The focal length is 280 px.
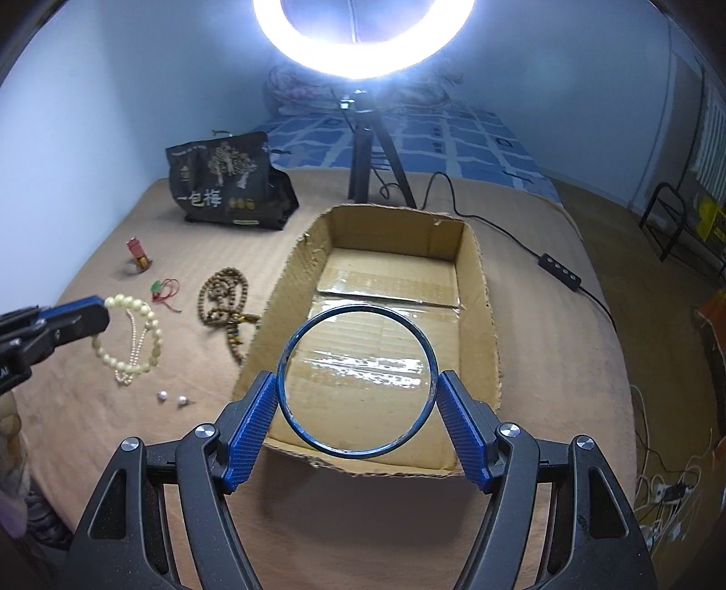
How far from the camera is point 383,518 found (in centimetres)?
16.4

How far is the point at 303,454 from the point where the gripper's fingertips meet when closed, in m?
0.064

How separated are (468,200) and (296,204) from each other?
0.945 ft

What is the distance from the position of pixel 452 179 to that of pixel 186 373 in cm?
53.3

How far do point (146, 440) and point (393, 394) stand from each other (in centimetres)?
25.4

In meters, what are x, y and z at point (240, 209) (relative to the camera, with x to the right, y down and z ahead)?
(-0.176, -0.138, 0.377)

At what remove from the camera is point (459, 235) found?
301mm

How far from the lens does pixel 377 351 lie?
10.02 inches

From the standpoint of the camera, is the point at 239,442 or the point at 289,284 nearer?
the point at 239,442

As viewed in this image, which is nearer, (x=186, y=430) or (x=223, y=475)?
(x=223, y=475)

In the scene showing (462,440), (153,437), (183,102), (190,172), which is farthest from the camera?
(183,102)

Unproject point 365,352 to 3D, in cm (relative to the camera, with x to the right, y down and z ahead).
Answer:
(0.7, 4.6, 25.4)

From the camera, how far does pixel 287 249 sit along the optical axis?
0.362 meters

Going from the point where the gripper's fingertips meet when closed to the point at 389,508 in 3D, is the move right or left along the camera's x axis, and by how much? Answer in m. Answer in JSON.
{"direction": "right", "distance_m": 0.023}

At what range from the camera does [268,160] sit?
0.320m

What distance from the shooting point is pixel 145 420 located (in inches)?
8.28

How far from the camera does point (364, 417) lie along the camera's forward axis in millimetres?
213

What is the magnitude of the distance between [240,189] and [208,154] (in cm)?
8.4

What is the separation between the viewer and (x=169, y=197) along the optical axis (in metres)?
0.515

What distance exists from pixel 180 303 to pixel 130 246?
15.8cm

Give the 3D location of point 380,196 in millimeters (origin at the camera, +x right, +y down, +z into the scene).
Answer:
(39, -175, 441)

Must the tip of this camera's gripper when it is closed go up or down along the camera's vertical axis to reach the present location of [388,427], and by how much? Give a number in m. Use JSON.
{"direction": "down", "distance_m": 0.063}

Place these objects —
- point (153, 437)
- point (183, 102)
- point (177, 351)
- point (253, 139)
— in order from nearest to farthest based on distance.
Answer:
point (153, 437) < point (177, 351) < point (253, 139) < point (183, 102)

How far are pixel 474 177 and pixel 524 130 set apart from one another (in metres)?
1.124

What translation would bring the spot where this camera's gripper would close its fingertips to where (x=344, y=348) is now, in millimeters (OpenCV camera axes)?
(-13, 7, 128)

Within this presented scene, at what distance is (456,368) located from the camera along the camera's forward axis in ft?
0.782

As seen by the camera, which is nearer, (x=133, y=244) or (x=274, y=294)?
(x=274, y=294)
